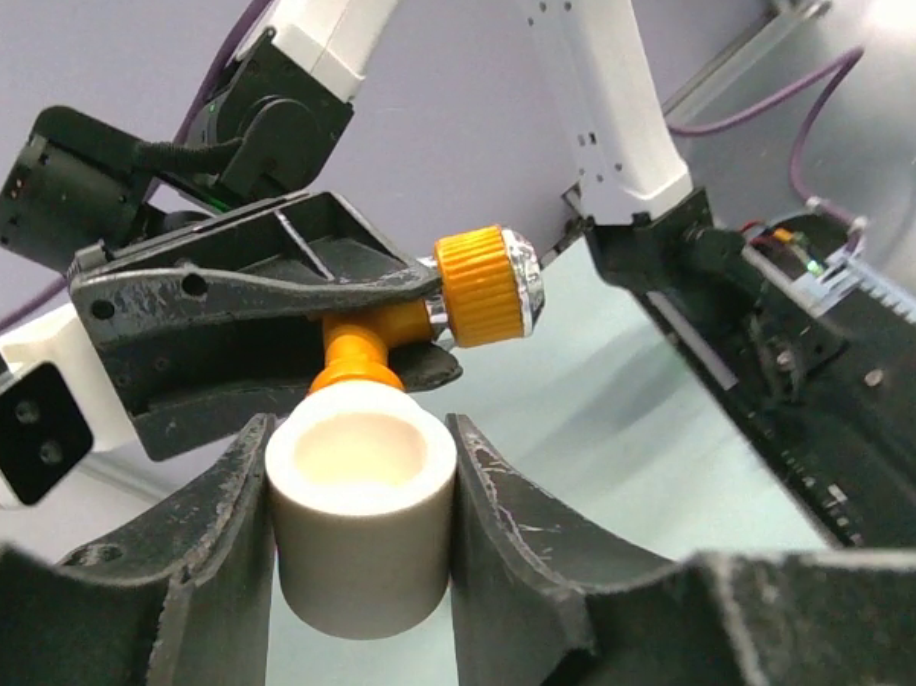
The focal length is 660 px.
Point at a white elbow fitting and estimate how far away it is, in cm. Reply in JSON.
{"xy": [361, 458], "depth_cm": 11.9}
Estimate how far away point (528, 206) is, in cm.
81.4
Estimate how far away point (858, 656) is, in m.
0.030
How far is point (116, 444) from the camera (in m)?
0.256
